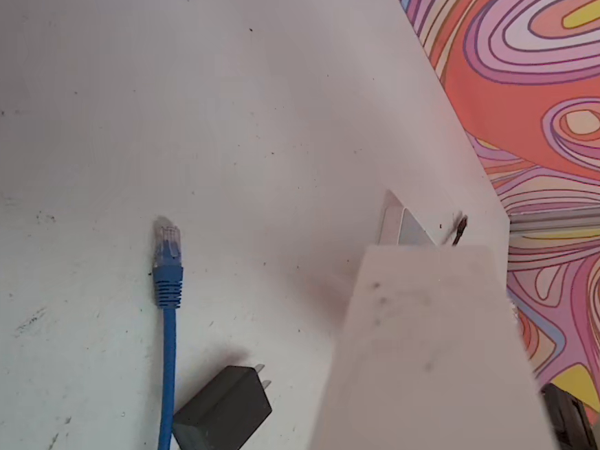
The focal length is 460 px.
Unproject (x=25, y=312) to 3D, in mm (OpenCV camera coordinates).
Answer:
(-116, 38, 244)

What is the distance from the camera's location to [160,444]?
10.88 inches

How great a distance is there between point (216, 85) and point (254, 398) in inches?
7.62

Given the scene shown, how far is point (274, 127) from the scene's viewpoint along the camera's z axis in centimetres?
37.7

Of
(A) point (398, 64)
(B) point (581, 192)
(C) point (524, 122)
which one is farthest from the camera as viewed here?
(B) point (581, 192)

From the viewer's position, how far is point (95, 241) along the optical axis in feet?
0.886

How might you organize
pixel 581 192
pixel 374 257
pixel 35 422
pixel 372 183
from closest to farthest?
1. pixel 374 257
2. pixel 35 422
3. pixel 372 183
4. pixel 581 192

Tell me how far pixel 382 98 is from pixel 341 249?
0.180m

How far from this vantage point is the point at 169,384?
0.280 meters

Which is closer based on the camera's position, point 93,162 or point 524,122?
point 93,162

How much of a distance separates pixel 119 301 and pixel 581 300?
84.0cm

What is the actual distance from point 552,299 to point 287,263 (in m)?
0.707

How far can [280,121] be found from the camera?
1.254 feet

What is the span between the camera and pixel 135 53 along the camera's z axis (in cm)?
29.7

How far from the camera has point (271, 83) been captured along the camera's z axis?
0.378 meters

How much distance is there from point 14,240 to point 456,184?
567 mm

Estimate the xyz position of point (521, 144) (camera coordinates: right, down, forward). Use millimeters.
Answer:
(394, -137, 763)

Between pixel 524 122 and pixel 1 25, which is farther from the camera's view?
pixel 524 122

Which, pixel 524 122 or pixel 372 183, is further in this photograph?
pixel 524 122

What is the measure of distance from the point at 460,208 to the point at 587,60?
0.267 m

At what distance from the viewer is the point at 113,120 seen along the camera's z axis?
0.284m

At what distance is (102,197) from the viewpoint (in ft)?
0.901

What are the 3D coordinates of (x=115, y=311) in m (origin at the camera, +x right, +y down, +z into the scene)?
(-0.091, 0.044, 0.274)
